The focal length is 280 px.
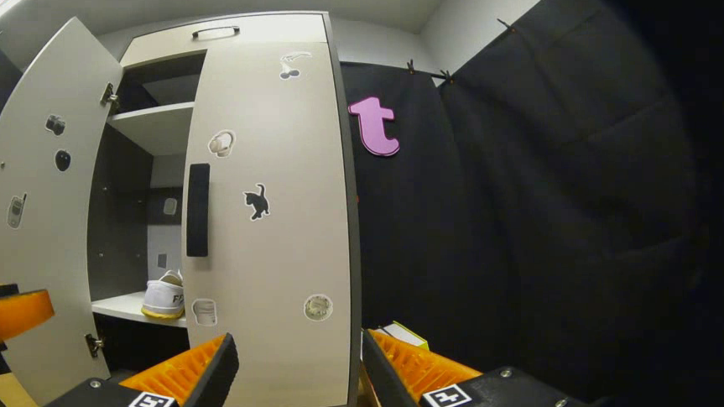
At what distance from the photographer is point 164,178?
1.965 feet

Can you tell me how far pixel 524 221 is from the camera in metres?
0.822

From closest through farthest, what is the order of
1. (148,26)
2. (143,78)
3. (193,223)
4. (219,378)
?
(219,378) < (193,223) < (143,78) < (148,26)

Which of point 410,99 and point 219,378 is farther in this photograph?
point 410,99

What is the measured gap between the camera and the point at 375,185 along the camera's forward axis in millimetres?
935

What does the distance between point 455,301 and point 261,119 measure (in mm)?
913

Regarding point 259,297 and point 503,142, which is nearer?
point 259,297

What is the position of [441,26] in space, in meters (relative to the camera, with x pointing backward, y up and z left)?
(-1.811, 1.723, -0.835)

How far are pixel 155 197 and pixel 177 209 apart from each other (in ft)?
0.279

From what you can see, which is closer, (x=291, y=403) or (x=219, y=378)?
(x=219, y=378)

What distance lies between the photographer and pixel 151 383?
0.060m

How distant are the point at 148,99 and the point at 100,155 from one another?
0.267m

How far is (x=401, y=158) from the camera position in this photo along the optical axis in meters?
0.993

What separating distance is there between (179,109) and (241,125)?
0.168 meters

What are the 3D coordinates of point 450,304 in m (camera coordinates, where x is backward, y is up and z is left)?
(-0.893, -0.405, -0.347)

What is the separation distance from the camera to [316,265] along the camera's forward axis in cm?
37.5

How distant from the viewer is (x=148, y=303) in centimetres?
30.7

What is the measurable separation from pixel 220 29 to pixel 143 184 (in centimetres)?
50.5

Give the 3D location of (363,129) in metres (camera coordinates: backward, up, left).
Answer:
(-0.974, 0.311, -0.016)

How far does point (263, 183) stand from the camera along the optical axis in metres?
0.381

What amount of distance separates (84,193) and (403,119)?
3.560 ft

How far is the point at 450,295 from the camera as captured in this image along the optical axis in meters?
0.900

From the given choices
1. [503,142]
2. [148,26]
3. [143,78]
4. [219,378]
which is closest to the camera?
[219,378]
